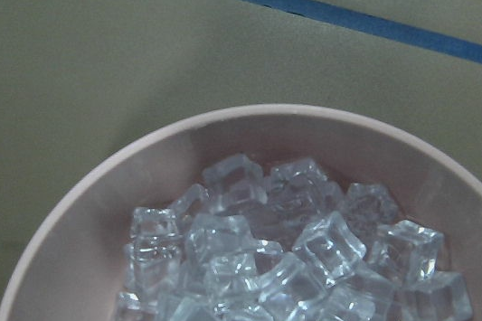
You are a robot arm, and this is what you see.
object width the ice @ [326, 245]: 2.3 cm
the ice @ [326, 245] depth: 18.2 cm
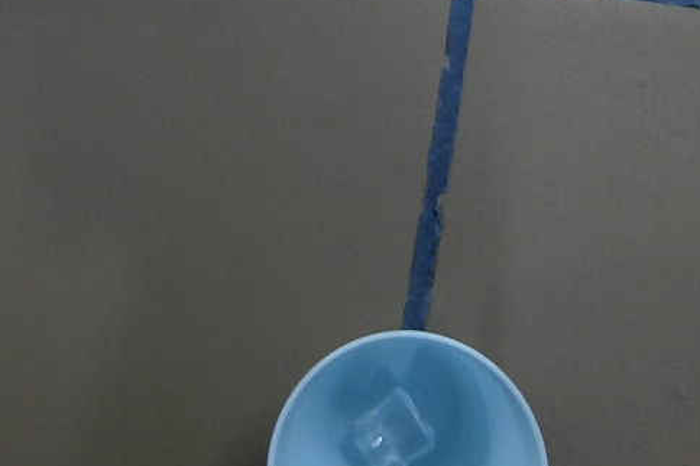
the ice depth: 25.5 cm
